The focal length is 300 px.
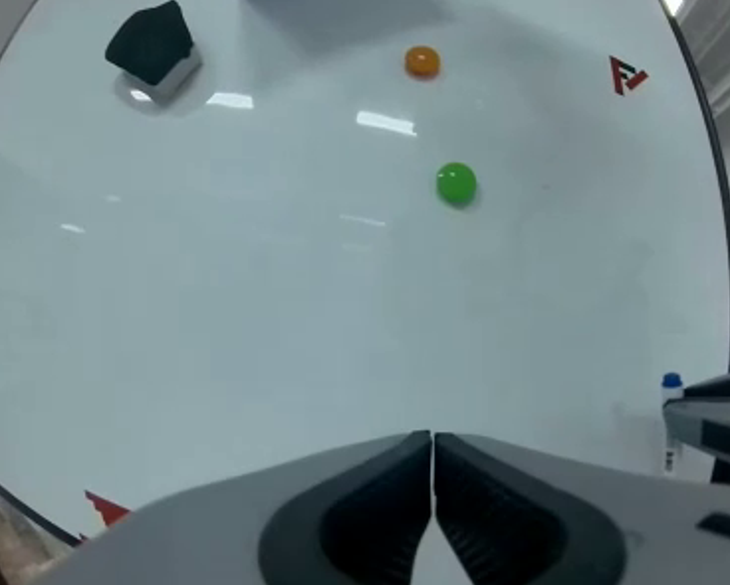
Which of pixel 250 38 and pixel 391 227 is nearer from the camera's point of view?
pixel 391 227

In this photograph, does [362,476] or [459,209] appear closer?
[362,476]

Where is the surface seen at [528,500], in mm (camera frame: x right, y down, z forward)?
(36, 50, 55)

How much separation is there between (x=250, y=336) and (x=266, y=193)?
109mm

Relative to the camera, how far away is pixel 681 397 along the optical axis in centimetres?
13.2

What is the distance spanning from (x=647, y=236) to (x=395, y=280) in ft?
0.793

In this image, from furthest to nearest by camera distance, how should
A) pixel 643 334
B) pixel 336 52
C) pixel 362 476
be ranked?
pixel 336 52 → pixel 643 334 → pixel 362 476

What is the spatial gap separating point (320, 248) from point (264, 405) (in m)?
0.125

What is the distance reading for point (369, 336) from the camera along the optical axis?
21.7 centimetres

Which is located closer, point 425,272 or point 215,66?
point 425,272

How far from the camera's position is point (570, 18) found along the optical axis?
0.216 metres

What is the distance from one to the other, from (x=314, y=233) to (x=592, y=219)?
0.232 metres

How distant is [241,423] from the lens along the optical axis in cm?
22.4

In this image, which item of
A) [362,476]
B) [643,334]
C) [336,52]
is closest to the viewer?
[362,476]

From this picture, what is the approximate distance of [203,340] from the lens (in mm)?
229

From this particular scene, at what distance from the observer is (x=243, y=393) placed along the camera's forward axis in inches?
8.84

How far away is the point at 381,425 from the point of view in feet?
0.701

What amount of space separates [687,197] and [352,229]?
13.78 inches

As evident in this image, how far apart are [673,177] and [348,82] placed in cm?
34.2

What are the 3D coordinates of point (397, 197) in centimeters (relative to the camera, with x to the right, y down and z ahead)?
(2.3, -7.2, 22.1)

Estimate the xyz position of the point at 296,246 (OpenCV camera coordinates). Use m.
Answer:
(-0.051, -0.034, 0.225)

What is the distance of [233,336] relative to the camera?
0.227 m

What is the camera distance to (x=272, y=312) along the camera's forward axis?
0.225 m
